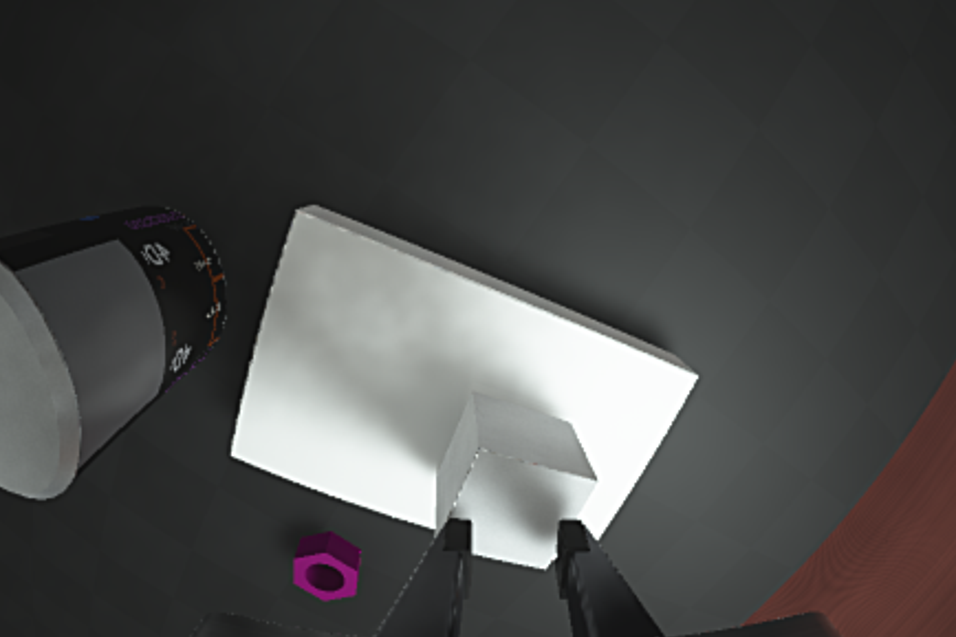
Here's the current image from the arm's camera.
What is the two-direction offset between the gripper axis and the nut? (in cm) Correction is 9.7 cm to the left and 7.4 cm down.
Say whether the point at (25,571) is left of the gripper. Yes.
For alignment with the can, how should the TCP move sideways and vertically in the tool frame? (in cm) 10.9 cm to the left and 7.8 cm up in the tool frame.
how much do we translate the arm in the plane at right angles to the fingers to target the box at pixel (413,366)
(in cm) 3.6 cm to the left and 5.0 cm up, then it's aligned.
